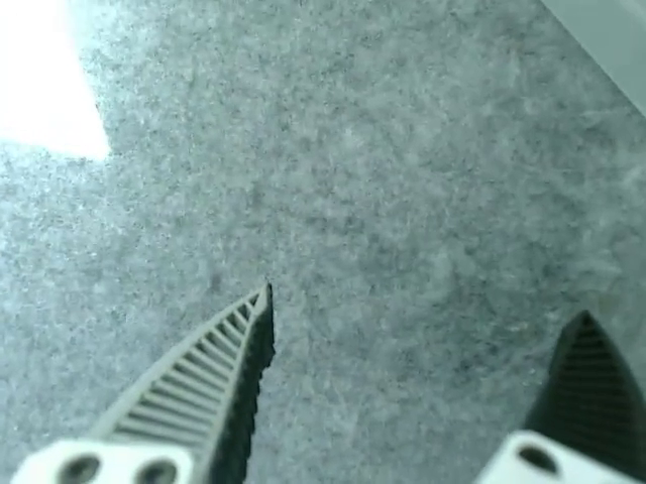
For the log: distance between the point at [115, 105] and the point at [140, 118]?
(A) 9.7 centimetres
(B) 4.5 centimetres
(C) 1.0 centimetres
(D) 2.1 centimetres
(C) 1.0 centimetres
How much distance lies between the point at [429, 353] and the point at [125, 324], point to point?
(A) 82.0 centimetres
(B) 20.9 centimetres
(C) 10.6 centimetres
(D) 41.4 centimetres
(C) 10.6 centimetres
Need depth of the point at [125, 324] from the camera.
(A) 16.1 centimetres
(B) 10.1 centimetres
(A) 16.1 centimetres
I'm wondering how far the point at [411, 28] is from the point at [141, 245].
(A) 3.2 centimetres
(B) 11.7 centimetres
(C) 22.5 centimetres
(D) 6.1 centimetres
(B) 11.7 centimetres
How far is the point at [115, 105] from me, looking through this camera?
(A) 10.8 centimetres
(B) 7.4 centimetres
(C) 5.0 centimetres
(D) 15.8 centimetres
(D) 15.8 centimetres
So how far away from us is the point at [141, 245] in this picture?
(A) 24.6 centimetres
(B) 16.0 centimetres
(B) 16.0 centimetres
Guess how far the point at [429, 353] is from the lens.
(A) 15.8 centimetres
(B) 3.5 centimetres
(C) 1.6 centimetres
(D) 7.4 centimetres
(A) 15.8 centimetres
